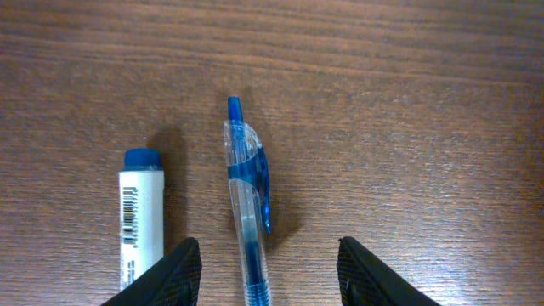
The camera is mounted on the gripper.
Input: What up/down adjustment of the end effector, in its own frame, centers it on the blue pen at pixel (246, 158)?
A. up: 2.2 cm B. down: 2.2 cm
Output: A. up: 2.2 cm
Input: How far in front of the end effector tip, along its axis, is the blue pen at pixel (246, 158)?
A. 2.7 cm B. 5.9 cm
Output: A. 2.7 cm
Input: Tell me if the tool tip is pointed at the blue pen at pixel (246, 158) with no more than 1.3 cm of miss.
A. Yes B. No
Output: B. No
